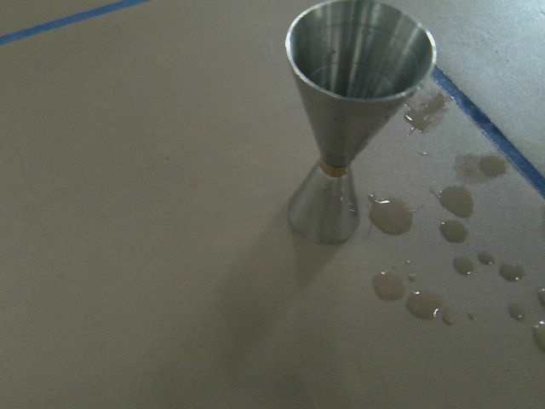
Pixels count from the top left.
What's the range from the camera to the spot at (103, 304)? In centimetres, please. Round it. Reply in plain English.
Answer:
The spot at (103, 304) has a depth from the camera of 21 cm.
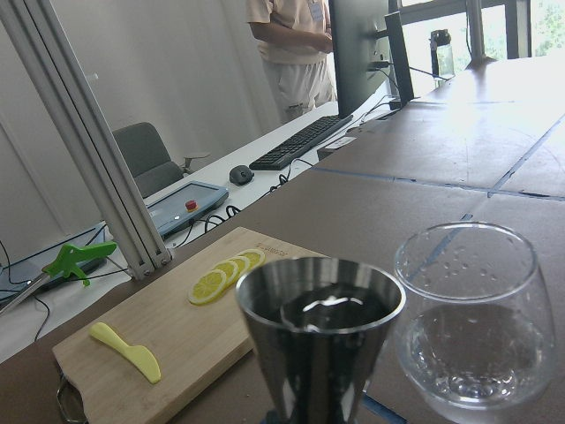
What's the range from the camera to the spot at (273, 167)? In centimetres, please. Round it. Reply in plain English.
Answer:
The spot at (273, 167) has a depth from the camera of 129 cm.
